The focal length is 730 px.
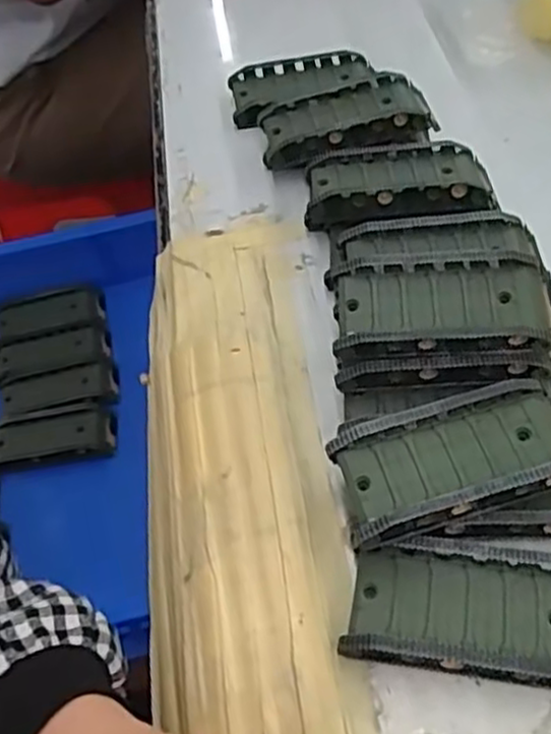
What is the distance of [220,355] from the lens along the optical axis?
0.347 meters

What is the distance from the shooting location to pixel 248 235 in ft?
1.316

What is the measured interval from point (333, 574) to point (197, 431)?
0.283 feet

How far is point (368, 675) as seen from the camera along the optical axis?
26.7cm

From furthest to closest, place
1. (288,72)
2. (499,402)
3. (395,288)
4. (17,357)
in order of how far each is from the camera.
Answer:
(17,357) > (288,72) > (395,288) > (499,402)

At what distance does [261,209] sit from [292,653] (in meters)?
0.242

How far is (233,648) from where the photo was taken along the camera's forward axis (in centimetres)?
27.1

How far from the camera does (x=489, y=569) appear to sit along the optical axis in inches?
10.64

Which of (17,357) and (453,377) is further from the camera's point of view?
(17,357)

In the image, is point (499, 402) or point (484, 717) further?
point (499, 402)

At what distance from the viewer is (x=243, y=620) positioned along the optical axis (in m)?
0.276

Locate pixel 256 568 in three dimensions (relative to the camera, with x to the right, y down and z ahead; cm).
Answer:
(-0.7, 7.7, 28.5)

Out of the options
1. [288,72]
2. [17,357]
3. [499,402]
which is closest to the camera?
[499,402]

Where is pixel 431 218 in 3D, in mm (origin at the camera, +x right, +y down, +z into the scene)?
(78, -74, 356)

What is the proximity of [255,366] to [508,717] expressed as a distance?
0.574 ft

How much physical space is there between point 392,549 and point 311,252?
17.4cm

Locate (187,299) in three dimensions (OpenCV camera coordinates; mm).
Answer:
(-45, -35, 380)

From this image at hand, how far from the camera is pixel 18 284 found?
2.296 feet

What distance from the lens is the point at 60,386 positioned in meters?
0.642

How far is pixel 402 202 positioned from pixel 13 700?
0.876 feet

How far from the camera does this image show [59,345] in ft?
2.192

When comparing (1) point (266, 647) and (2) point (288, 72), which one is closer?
(1) point (266, 647)

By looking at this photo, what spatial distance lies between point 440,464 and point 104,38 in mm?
685
